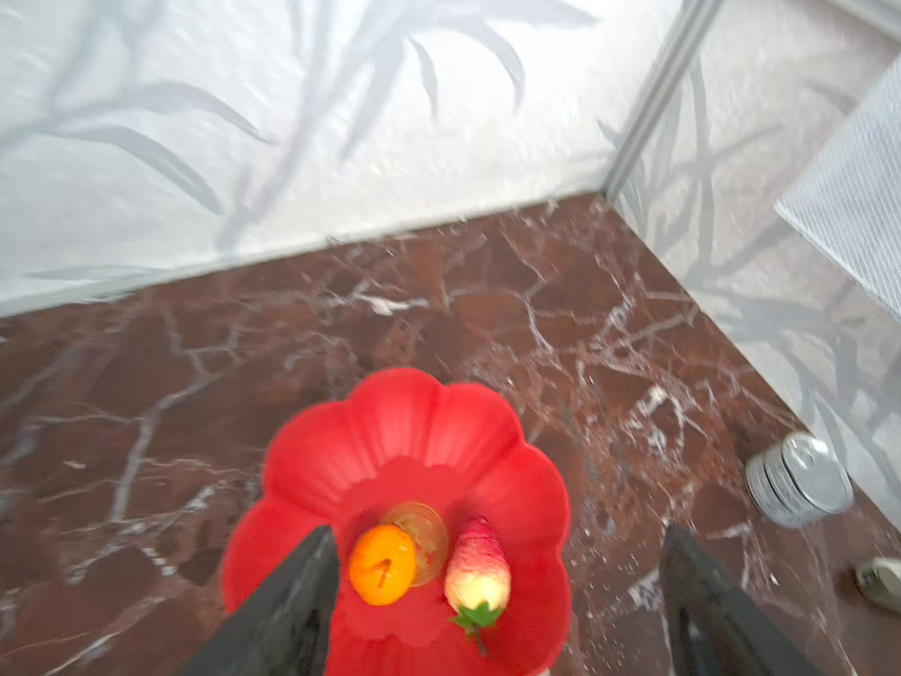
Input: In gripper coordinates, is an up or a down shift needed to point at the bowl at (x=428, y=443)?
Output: Down.
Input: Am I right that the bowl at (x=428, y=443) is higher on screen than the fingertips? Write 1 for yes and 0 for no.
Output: 1.
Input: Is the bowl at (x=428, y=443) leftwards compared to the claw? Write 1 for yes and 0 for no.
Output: 1
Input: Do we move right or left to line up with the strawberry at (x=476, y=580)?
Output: Left.
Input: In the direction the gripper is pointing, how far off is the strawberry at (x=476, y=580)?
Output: 142 mm.
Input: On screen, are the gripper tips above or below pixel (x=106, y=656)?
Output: Above.
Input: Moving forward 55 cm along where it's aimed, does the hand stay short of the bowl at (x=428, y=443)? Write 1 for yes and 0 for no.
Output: 0
